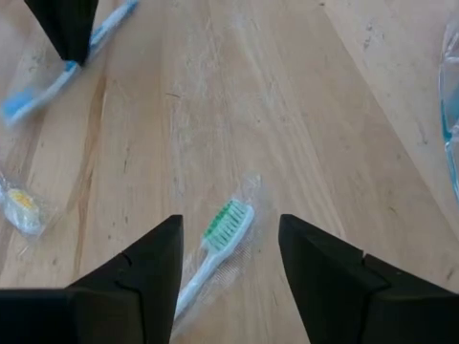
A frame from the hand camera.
Please tell me how far I should go up or down in the gripper's own frame to center on the green wrapped toothbrush at (219, 239). Reply in plain English.
Answer:
Should be 29 millimeters down.
What distance separates the green wrapped toothbrush at (219, 239) from the camera? Reply in plain English.
Answer:
The camera is 154 millimeters from the green wrapped toothbrush at (219, 239).
